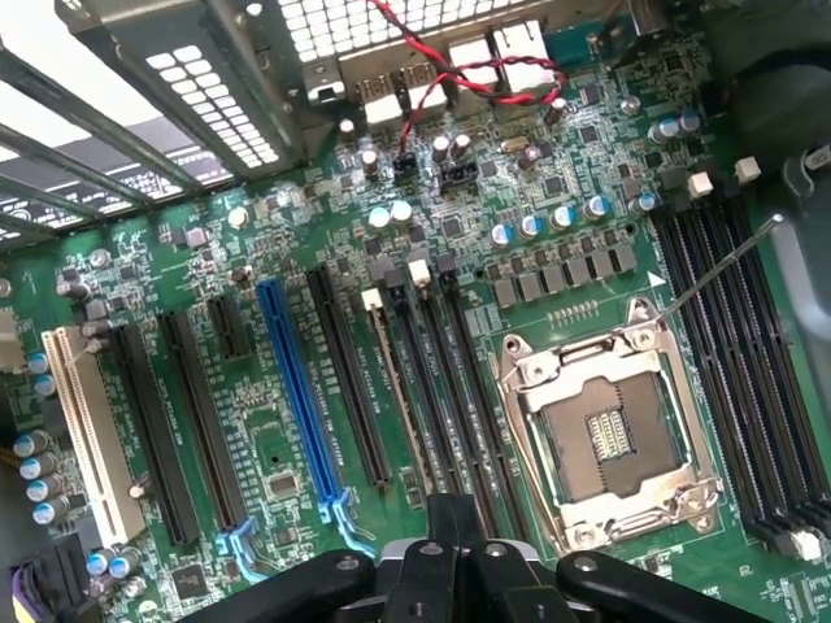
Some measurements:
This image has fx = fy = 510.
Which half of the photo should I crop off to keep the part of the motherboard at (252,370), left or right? right
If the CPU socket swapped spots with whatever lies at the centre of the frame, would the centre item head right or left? right
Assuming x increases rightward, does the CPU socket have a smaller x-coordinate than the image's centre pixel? no
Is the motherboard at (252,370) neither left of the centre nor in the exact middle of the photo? no
